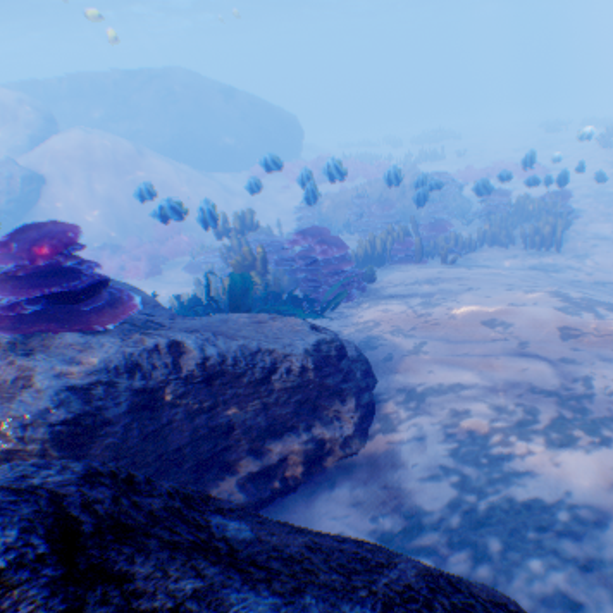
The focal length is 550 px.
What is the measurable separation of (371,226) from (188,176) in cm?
867

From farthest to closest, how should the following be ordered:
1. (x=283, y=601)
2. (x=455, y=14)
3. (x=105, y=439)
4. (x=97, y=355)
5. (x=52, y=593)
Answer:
(x=455, y=14), (x=97, y=355), (x=105, y=439), (x=283, y=601), (x=52, y=593)

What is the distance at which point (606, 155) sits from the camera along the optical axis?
23.9 m

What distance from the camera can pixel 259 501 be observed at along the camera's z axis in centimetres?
441

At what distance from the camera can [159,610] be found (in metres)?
1.26

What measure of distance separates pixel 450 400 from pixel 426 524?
1617 mm

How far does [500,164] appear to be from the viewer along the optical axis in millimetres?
26253

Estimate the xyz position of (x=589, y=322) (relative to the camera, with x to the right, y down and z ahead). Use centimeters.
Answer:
(355, 21, 641)

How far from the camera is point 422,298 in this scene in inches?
330

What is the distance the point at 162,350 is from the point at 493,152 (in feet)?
107

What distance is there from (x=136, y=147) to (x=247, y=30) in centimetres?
6001

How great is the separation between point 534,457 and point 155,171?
20.6 m

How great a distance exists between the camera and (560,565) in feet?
10.7

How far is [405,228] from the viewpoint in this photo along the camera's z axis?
13.9m

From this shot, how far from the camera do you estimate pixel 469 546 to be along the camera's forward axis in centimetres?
359

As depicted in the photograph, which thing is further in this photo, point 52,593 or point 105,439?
point 105,439

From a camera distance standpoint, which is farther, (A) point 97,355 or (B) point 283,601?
(A) point 97,355

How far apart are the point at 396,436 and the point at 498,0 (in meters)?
78.0

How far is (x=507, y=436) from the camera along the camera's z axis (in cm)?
458

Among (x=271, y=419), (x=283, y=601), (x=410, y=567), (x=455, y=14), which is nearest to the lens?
(x=283, y=601)

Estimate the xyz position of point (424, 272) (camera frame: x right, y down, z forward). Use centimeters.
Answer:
(257, -69, 1154)

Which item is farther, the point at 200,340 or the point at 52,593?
the point at 200,340

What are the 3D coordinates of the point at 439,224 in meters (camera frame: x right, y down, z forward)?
(3.78, -2.24, 15.04)
